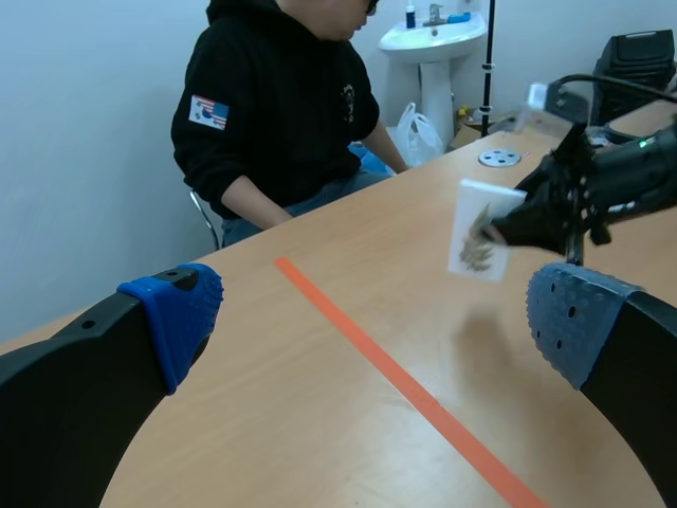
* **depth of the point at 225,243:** 101 cm.
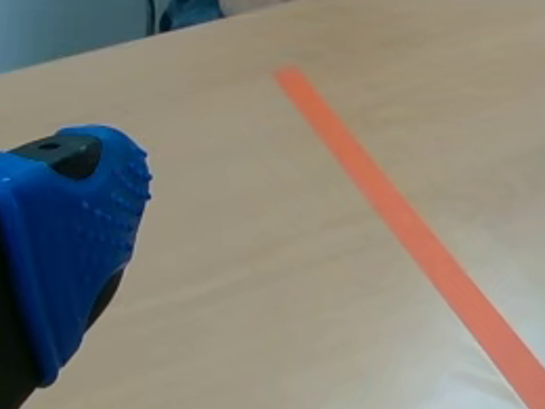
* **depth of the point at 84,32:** 111 cm.
